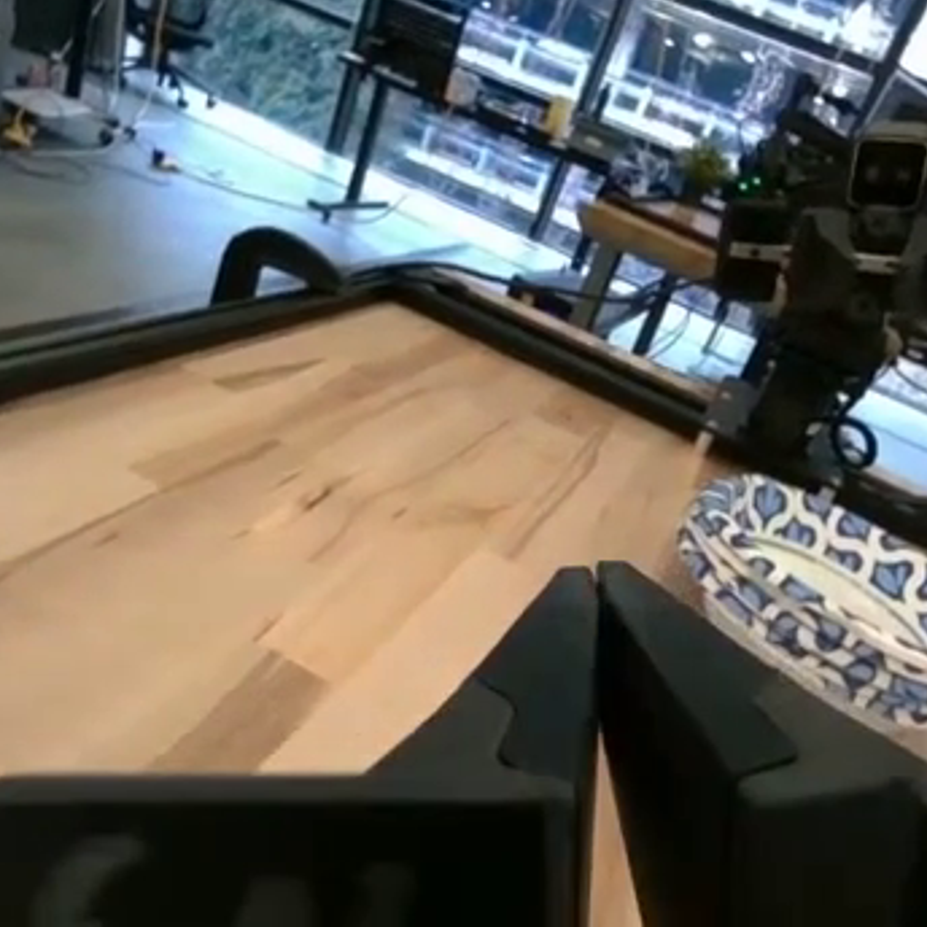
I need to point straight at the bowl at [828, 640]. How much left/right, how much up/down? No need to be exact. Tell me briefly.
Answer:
Slide 13 cm right and 15 cm down.
